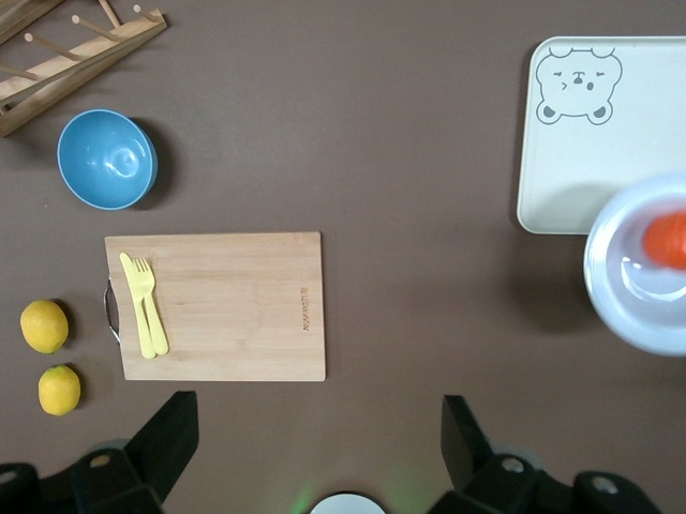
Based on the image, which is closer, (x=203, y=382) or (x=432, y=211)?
(x=432, y=211)

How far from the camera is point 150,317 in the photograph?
2.117ft

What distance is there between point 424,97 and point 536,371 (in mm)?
455

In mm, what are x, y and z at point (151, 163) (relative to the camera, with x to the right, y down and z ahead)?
(-268, -135, 568)

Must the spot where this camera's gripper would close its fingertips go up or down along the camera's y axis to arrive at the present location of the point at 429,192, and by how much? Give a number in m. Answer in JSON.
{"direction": "up", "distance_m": 0.164}

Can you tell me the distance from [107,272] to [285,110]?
0.378 metres

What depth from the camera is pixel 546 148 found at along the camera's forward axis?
589 mm

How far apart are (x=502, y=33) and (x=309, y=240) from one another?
392 millimetres

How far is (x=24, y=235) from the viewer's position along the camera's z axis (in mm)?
647

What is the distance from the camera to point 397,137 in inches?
23.50

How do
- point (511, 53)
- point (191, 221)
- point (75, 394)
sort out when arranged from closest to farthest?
point (511, 53) → point (191, 221) → point (75, 394)

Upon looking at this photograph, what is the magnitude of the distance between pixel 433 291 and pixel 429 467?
310 mm

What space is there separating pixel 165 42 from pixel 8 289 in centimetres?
46.8

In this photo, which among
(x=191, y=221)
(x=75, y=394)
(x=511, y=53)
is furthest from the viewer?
(x=75, y=394)

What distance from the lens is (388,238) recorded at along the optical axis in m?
0.626

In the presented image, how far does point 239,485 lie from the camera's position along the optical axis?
723 millimetres

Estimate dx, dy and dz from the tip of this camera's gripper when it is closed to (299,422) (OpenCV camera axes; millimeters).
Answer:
(-68, 207, 528)

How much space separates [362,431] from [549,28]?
663mm

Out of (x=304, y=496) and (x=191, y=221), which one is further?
(x=304, y=496)

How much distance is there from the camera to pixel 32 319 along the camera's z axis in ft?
2.057

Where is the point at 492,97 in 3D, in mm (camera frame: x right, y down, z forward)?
(205, -230, 581)

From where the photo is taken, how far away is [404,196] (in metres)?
0.613

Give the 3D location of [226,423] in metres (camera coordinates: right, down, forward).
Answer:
(-0.202, 0.274, 0.698)

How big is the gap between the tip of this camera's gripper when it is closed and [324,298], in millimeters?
484

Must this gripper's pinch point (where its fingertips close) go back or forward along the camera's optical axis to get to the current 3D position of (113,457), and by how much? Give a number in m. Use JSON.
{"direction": "back", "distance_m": 0.054}

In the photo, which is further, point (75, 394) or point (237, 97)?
point (75, 394)

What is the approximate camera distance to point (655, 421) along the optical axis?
26.25 inches
